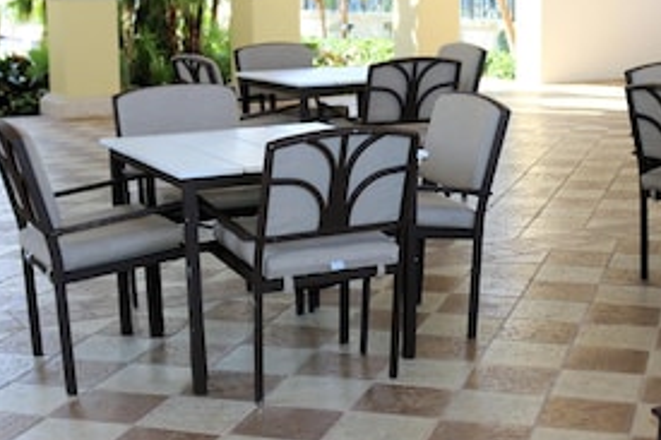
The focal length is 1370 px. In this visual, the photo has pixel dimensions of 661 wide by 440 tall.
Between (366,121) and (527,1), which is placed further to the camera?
(527,1)

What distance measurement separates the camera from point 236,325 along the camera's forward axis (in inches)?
203

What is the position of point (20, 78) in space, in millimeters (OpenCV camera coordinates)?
(-2711, -1249, 12311)

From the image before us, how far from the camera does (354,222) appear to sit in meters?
4.31

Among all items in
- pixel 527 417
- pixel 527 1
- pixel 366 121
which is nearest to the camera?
pixel 527 417

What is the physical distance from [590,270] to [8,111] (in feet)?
23.3

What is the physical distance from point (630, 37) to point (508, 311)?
970cm

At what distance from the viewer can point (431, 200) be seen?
4.87 meters

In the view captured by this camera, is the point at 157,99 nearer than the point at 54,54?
Yes

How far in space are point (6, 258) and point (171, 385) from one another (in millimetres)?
2123

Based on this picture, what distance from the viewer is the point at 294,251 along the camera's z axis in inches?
168

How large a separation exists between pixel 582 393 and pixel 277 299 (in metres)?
1.58

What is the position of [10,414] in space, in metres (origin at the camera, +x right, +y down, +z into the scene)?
(-0.96, 0.59, 4.27)

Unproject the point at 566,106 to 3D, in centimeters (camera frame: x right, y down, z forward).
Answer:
(205, -98, 1177)

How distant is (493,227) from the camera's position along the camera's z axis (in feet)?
22.3

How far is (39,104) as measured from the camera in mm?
11877

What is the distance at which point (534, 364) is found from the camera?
4597 millimetres

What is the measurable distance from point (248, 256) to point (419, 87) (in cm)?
282

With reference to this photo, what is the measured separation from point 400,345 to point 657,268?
166 centimetres

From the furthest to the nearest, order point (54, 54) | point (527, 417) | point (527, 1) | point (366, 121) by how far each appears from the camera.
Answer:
point (527, 1), point (54, 54), point (366, 121), point (527, 417)

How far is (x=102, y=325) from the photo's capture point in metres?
5.20

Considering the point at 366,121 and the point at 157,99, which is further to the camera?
the point at 366,121

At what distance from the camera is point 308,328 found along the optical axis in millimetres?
5072
